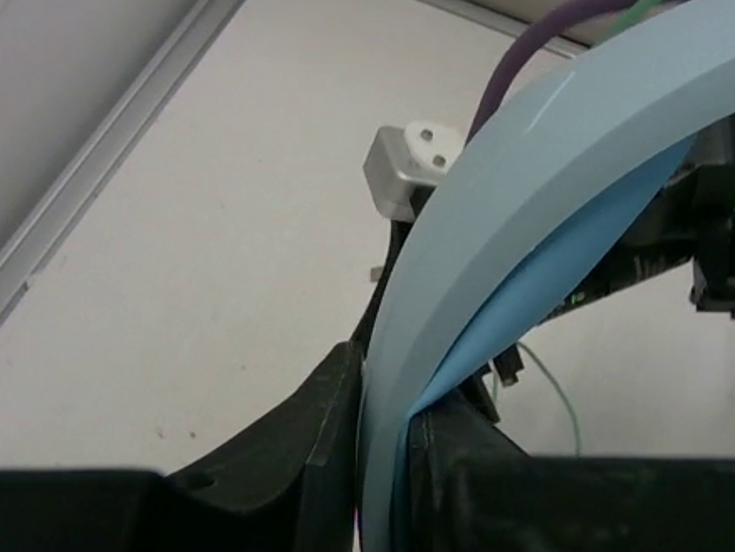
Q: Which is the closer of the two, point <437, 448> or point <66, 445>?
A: point <437, 448>
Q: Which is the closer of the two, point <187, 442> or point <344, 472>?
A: point <344, 472>
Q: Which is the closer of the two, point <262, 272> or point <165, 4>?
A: point <262, 272>
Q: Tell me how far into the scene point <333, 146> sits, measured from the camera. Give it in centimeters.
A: 67.6
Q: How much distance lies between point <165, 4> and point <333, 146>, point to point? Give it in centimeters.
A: 26.2
